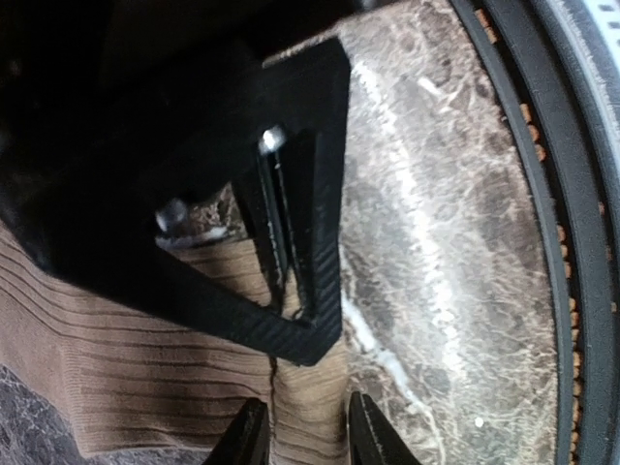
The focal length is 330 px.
**Tell me which of pixel (272, 200) and pixel (542, 188) sits nearer to the lens.**
pixel (272, 200)

**Tell me the distance between pixel (338, 212) and pixel (542, 188).**
about 9 centimeters

**So how far away from us is pixel (439, 146) in this picture?**
about 11 centimeters

**How far off is pixel (272, 200) from pixel (439, 146)?**
about 6 centimeters

**Checking: how far is pixel (338, 212) from my camera right now?**
about 7 centimeters

